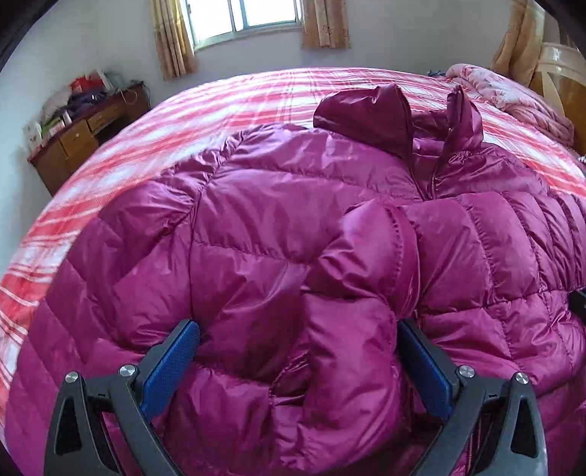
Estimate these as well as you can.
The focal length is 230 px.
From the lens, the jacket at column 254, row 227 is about 11.3cm away.
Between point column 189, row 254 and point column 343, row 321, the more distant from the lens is point column 189, row 254.
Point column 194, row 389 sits 7.9cm from the camera.
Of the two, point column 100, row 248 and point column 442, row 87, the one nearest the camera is point column 100, row 248.
